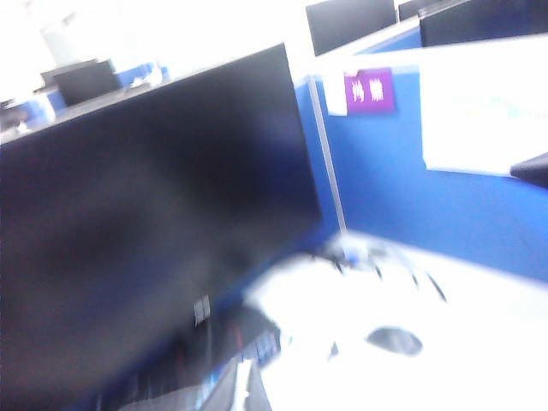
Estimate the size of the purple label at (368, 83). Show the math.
Physical size ≈ 8.6 cm
Opposite edges: (367, 69), (371, 111)
Apparent size = √((371 − 367)² + (111 − 69)²) = 42 px
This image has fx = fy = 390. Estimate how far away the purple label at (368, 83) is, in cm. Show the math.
Depth = focal length × physical size ÷ apparent size = 390 × 8.6 ÷ 42 = 79.9 cm
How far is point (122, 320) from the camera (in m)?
0.553
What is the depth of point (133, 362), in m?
0.579
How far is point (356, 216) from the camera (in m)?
1.056
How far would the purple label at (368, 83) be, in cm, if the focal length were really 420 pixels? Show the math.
Depth = focal length × physical size ÷ apparent size = 420 × 8.6 ÷ 42 = 86.0 cm
